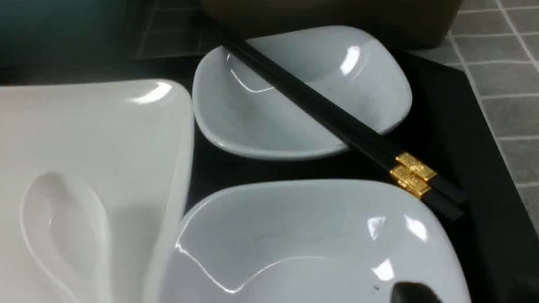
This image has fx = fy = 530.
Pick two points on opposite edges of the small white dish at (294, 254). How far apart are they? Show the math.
Real size ≈ 13.0 cm
Edge pixels: (162, 281), (465, 281)
Apparent size = 465 - 162 = 303 px
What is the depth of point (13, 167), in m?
0.334
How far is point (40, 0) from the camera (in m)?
0.362
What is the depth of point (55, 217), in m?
0.292
